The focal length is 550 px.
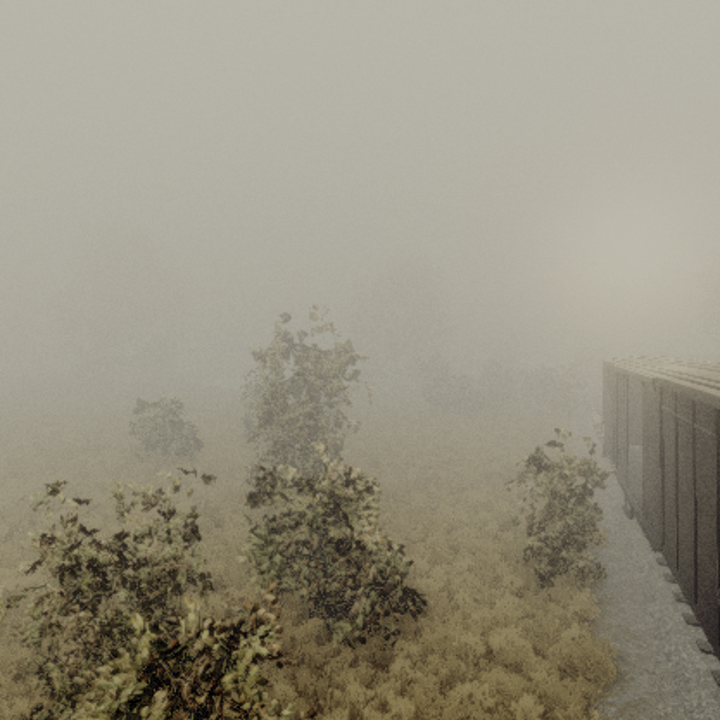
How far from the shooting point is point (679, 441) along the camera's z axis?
10.4 m

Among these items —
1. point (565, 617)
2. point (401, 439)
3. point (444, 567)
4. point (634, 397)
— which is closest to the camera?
point (565, 617)

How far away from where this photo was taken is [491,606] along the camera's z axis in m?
13.4

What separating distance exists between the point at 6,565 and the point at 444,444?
2274 centimetres

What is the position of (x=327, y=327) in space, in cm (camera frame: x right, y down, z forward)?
(-114, -115, 1855)

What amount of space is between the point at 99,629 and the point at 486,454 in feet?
76.4

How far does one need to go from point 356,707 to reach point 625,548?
994 centimetres

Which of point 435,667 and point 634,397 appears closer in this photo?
point 435,667

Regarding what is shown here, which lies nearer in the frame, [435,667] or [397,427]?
[435,667]

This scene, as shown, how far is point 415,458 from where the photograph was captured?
2735 cm

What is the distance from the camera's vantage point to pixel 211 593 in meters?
13.5

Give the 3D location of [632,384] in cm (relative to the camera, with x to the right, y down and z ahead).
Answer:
(1149, 93, 2398)

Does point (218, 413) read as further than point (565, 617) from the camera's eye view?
Yes

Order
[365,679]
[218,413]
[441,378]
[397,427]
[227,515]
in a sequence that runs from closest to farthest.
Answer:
[365,679] < [227,515] < [397,427] < [218,413] < [441,378]

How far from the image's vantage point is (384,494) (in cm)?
2068

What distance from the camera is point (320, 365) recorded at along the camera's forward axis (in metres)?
19.0
